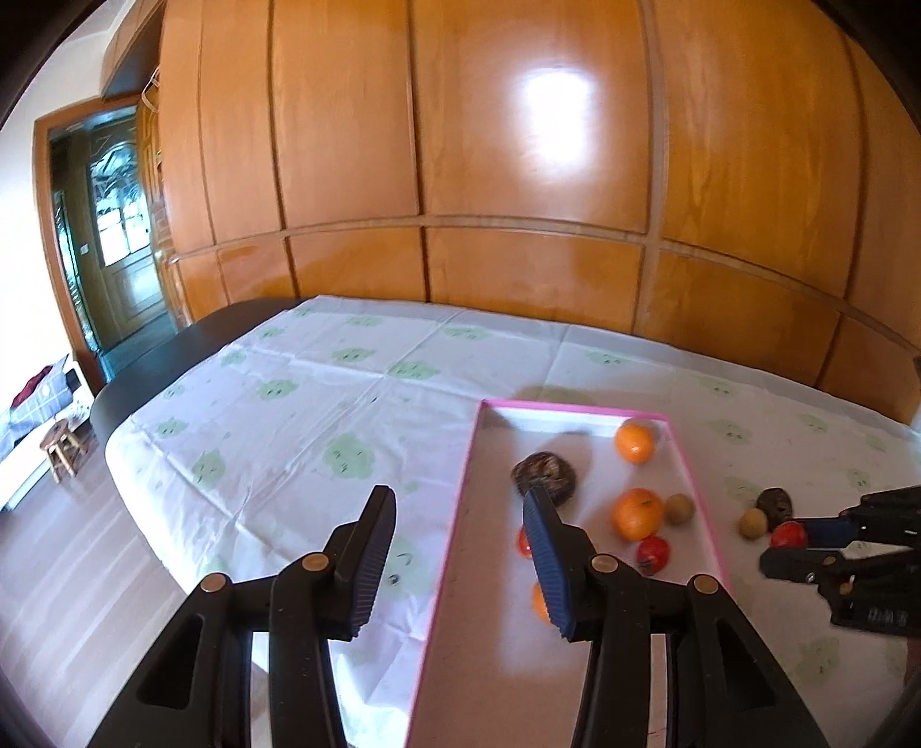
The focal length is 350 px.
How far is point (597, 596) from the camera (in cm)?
6.7
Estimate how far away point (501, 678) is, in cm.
15.3
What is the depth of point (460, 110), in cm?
41.7
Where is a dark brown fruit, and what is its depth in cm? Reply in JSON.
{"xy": [544, 470], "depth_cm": 25.2}
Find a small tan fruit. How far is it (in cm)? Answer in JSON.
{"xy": [680, 508], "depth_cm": 22.2}
